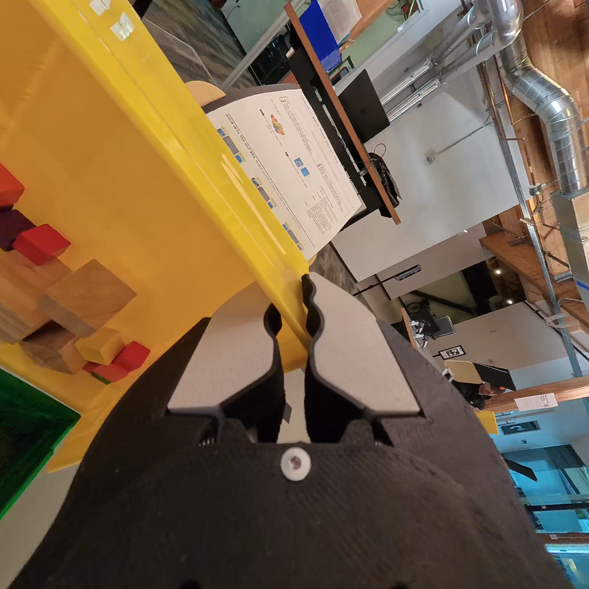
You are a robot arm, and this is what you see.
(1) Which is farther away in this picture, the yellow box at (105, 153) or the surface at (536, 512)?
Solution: It would be the surface at (536, 512).
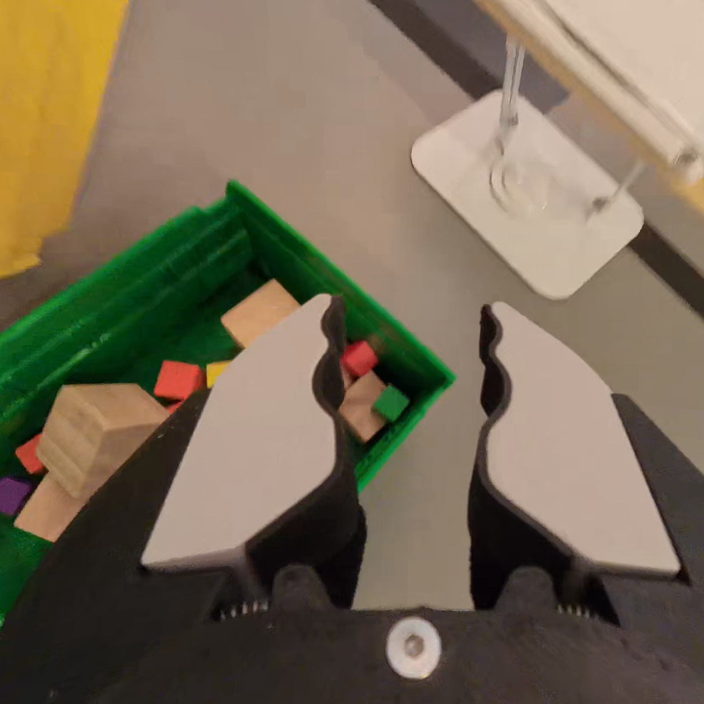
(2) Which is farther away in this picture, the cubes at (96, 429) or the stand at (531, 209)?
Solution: It would be the stand.
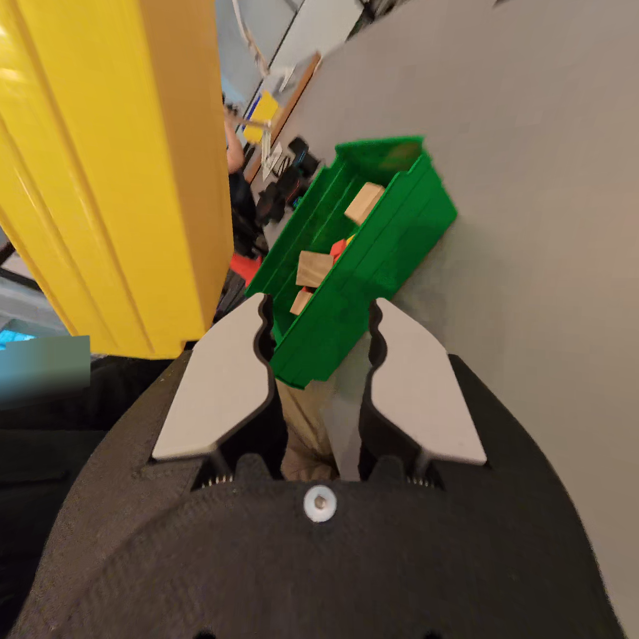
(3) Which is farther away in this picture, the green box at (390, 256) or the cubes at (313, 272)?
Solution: It would be the cubes.
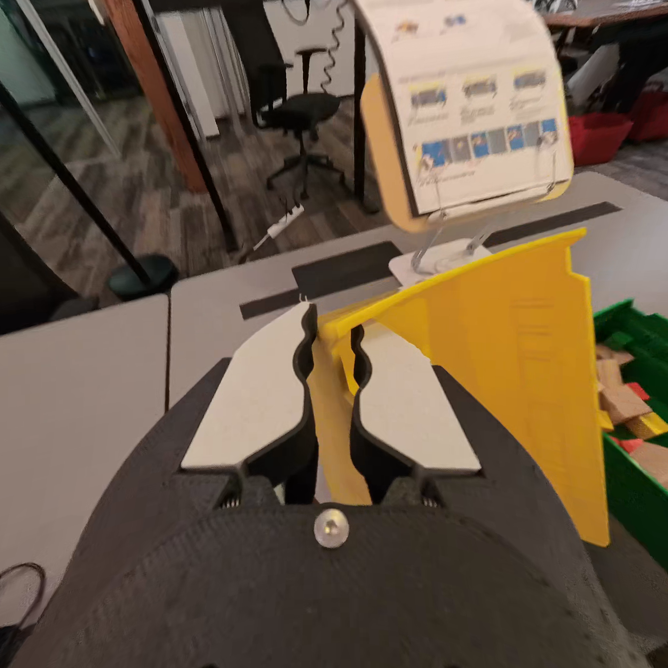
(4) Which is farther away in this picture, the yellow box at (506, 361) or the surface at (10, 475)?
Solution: It would be the surface at (10, 475).
